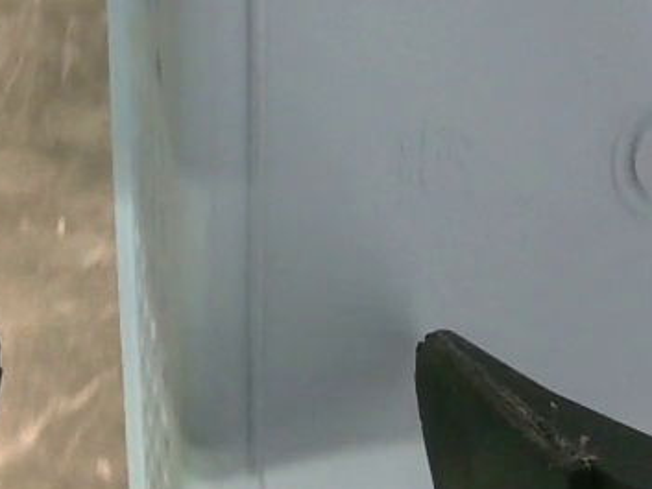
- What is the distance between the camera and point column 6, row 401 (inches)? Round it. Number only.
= 9
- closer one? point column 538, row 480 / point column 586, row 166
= point column 538, row 480
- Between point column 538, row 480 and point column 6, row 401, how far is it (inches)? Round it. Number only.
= 7
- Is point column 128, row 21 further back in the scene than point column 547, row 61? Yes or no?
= yes
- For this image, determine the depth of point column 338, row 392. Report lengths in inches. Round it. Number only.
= 6
